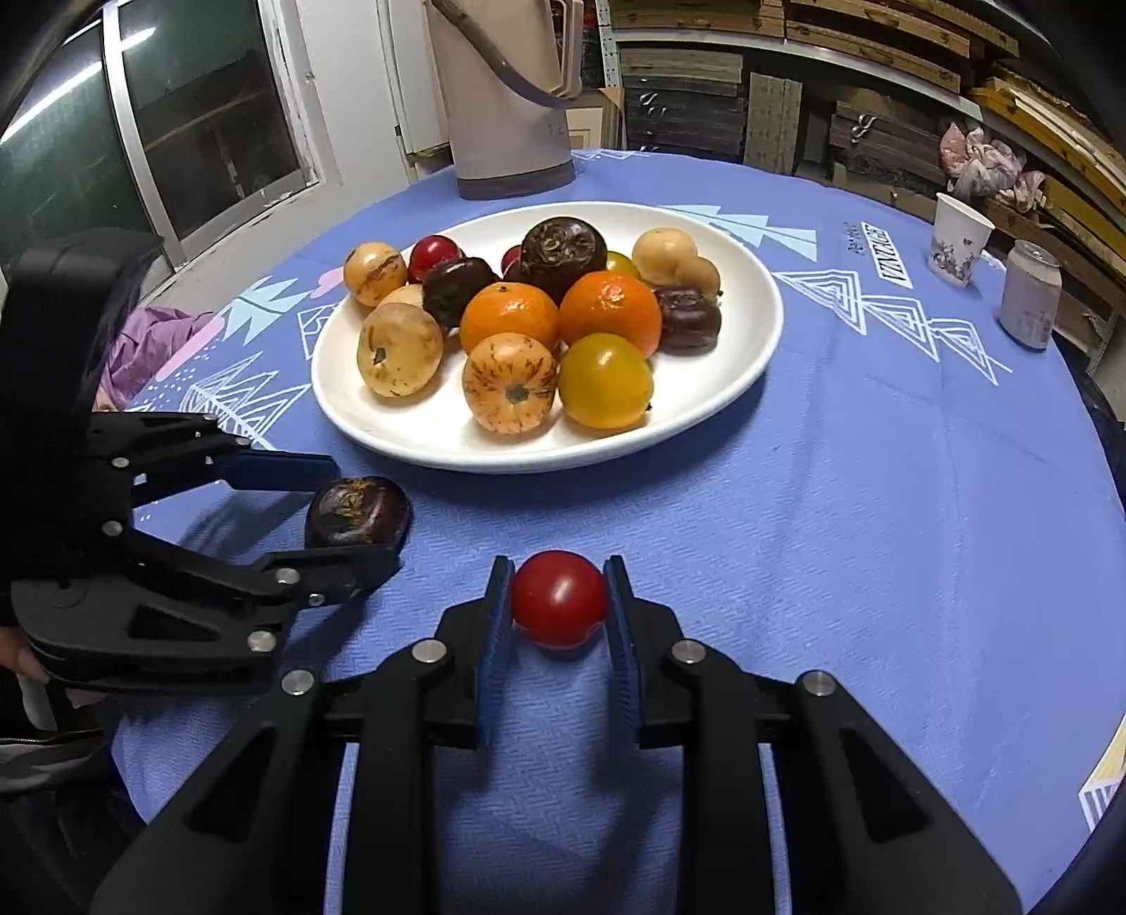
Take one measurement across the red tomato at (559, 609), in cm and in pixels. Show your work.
Physical size ≈ 2.7 cm
Edges: (559, 550), (559, 649)
Apparent size = 649 − 550 = 99 px
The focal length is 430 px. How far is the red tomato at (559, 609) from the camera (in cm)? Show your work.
Depth = focal length × physical size ÷ apparent size = 430 × 2.7 ÷ 99 = 11.7 cm
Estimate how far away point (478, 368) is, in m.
0.160
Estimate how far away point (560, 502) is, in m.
0.169
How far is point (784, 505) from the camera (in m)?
0.155
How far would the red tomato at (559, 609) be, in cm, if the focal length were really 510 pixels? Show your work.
Depth = focal length × physical size ÷ apparent size = 510 × 2.7 ÷ 99 = 13.9 cm
